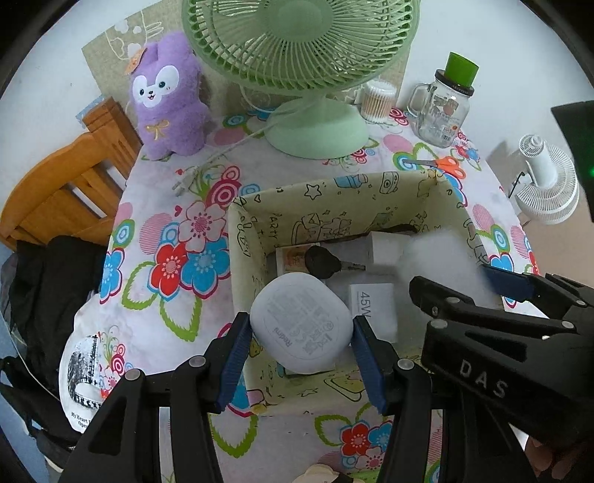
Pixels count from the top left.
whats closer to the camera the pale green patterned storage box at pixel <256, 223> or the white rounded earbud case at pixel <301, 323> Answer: the white rounded earbud case
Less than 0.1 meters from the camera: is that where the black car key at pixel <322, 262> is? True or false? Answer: false
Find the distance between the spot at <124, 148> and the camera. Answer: 317 millimeters
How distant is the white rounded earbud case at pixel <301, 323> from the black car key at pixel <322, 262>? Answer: 106 millimeters
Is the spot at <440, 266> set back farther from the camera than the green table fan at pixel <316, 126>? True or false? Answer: false
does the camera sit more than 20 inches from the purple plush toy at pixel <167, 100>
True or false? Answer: false
